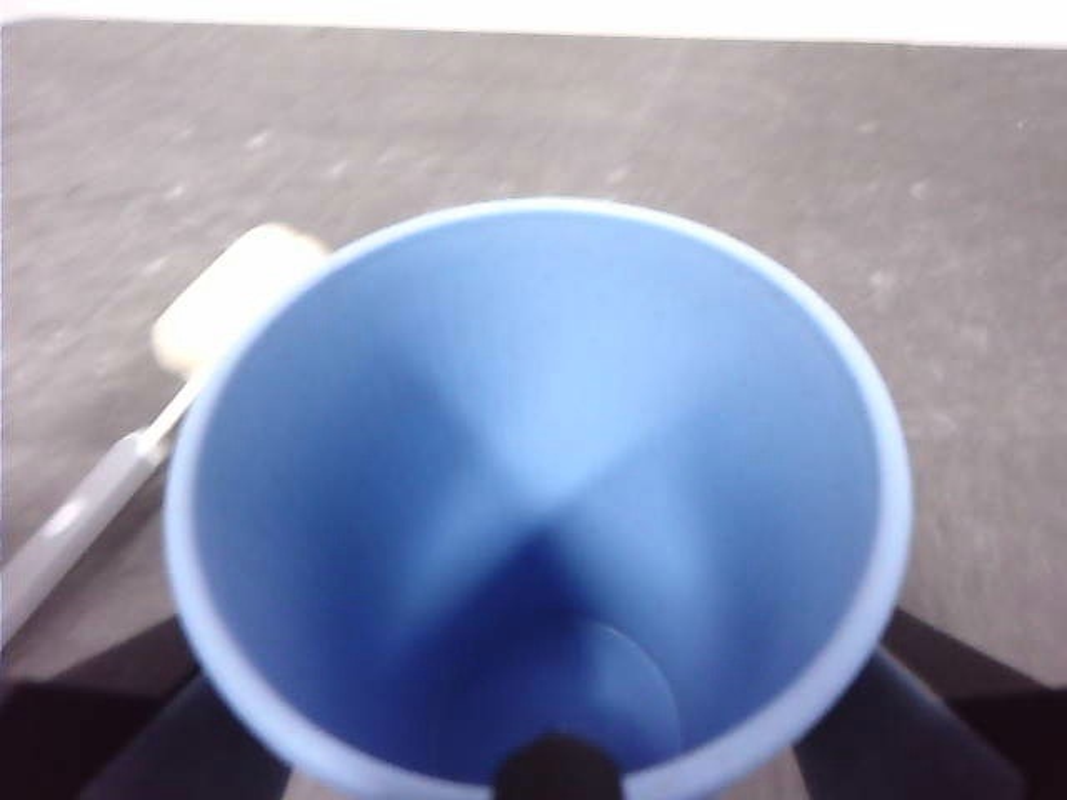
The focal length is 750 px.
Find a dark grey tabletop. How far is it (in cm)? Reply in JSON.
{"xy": [801, 167], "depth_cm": 43.3}
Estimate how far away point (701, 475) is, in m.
0.114
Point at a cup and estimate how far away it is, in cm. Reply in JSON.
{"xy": [542, 502], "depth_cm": 13.4}
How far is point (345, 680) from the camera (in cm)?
10.0
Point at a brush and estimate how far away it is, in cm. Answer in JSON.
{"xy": [124, 472], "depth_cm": 28.7}
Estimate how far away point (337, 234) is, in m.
0.429
